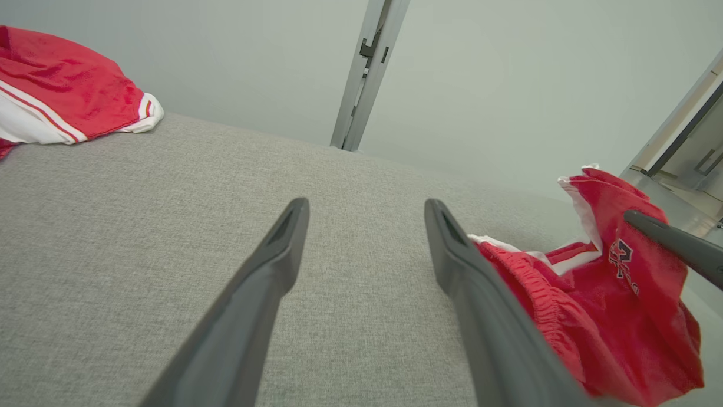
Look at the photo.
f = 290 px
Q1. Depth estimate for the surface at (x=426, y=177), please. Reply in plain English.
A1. Roughly 44.0 centimetres.

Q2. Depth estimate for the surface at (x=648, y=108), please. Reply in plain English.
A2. Roughly 84.0 centimetres.

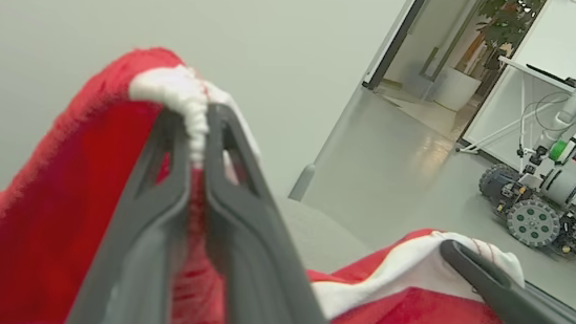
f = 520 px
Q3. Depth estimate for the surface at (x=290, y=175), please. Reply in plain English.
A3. Roughly 123.5 centimetres.

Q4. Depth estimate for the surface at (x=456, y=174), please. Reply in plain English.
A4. Roughly 333.6 centimetres.

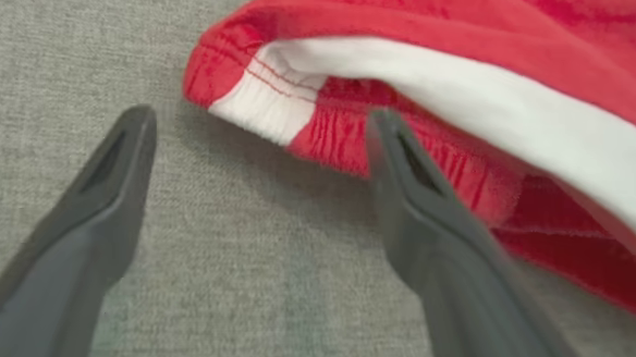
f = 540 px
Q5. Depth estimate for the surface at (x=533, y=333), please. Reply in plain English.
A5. Roughly 6.9 centimetres.

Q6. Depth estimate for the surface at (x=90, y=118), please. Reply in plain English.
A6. Roughly 13.1 centimetres.

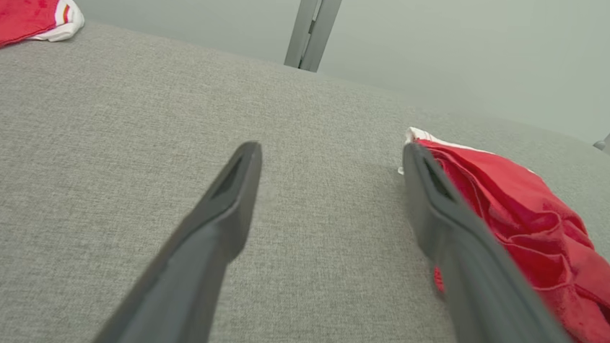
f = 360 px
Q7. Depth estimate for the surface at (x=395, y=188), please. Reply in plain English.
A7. Roughly 29.1 centimetres.

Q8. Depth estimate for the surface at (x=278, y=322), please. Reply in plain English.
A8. Roughly 19.0 centimetres.

